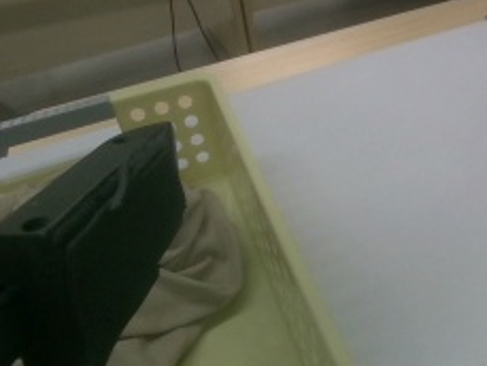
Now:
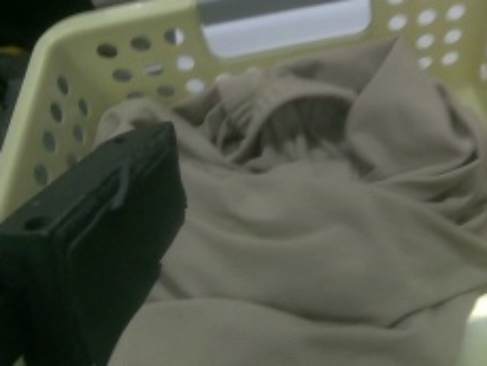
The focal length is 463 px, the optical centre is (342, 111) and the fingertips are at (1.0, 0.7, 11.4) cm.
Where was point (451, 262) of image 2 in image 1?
[169, 302]
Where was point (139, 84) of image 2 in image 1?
out of view
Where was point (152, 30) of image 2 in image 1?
out of view
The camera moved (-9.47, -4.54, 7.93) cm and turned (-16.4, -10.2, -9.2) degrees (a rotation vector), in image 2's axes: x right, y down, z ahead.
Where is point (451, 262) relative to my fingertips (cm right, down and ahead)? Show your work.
Match in image 1: (169, 302)
Lens distortion: small
Corrected for the turn = (169, 302) rotated by (16.4, 10.2, 9.2) degrees = (251, 135)
Disparity in x = 251 - 451 = -200 px
Pixels from centre = 251 - 342 = -91 px
Depth = (focal length * move right - pixels from centre * move ahead) / disparity = (463 * (-9.47) - (-91) * 7.93) / (-200) = (-4384.61 - (-721.63)) / (-200) = -3662.98 / (-200) = 18.3 cm
Right of the camera = (x - centre x) * depth / focal length = (451 - 342) * 18.3 / 463 = 4.3 cm
Down from the camera = (y - centre y) * depth / focal length = (262 - 111) * 18.3 / 463 = 6.0 cm
From the fingertips = (right, down, depth) - fingertips = (4.3, 6.0, 18.3) - (1.0, 0.7, 11.4) = (3.3, 5.3, 6.9) cm
Between the fingers? no
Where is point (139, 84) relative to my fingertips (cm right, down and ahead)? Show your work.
Match in image 1: out of view, so can't triangulate
Depth: about 22.1 cm
Right of the camera = (x - centre x) * depth / focal length = (139 - 342) * 22.1 / 463 = -9.7 cm
Down from the camera = (y - centre y) * depth / focal length = (84 - 111) * 22.1 / 463 = -1.3 cm
From the fingertips = (right, down, depth) - fingertips = (-9.7, -1.3, 22.1) - (1.0, 0.7, 11.4) = (-10.7, -2.0, 10.7) cm
Between the fingers? no
